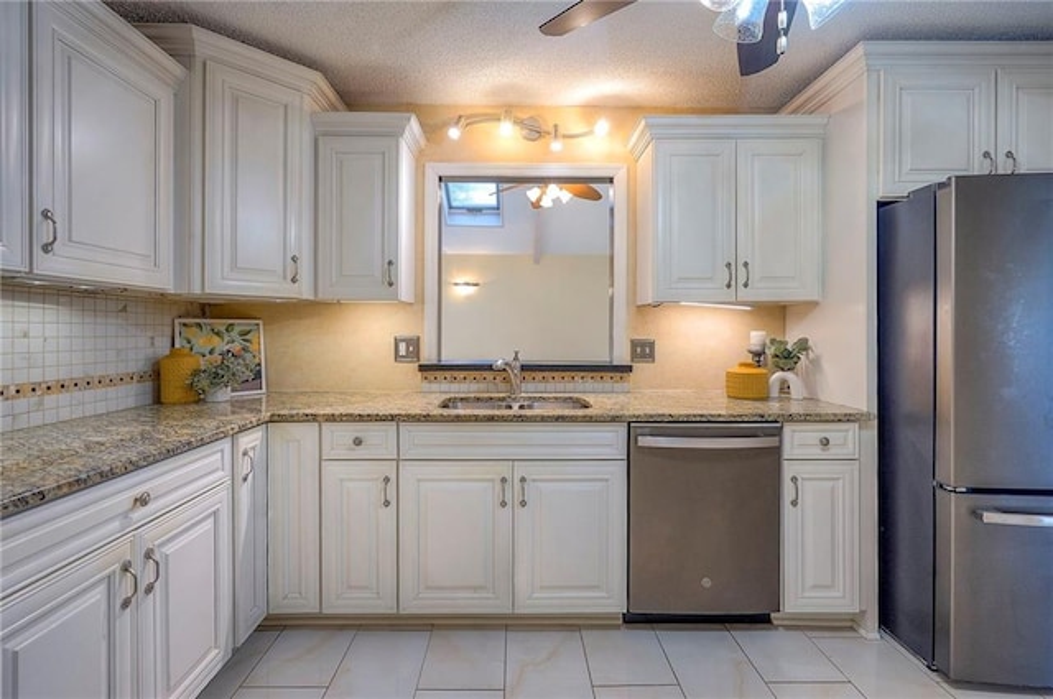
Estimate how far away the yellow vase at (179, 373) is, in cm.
224.6
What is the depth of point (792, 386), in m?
2.400
